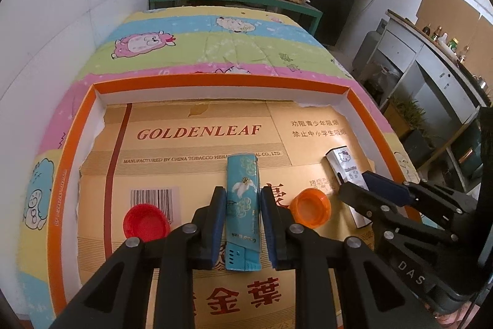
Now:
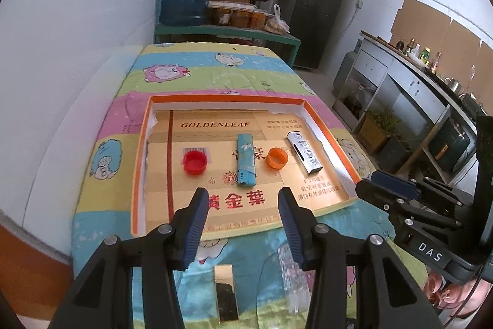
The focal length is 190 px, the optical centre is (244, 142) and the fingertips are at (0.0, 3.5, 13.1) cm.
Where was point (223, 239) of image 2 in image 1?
out of view
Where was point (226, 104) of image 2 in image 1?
[222, 90]
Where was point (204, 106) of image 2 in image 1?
[184, 94]
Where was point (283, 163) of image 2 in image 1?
[322, 221]
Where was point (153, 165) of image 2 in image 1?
[84, 222]
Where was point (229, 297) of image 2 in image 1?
out of view
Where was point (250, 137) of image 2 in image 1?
[253, 163]
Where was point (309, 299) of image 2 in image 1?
out of view
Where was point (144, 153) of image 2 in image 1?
[70, 196]
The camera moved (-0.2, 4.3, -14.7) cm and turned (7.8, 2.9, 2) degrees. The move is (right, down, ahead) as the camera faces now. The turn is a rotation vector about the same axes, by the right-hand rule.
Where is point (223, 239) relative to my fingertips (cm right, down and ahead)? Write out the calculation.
Match in image 1: out of view, so can't triangulate
Estimated depth: about 18.3 cm
Right of the camera: about -2.2 cm
Down from the camera: about 10.3 cm
From the fingertips = (right, down, depth) - fingertips = (-2.2, 10.3, 18.3) - (0.0, 3.5, 13.1) = (-2.2, 6.8, 5.2) cm
If I closed now, would that point be between the fingertips? no
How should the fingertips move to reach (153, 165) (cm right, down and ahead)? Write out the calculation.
Match in image 1: (84, 222)
Lens distortion: too large to triangulate
Estimated depth: about 22.4 cm
Right of the camera: about -11.8 cm
Down from the camera: about 2.9 cm
From the fingertips = (right, down, depth) - fingertips = (-11.8, 2.9, 22.4) - (0.0, 3.5, 13.1) = (-11.8, -0.6, 9.3) cm
If I closed now, would that point be between the fingertips? no
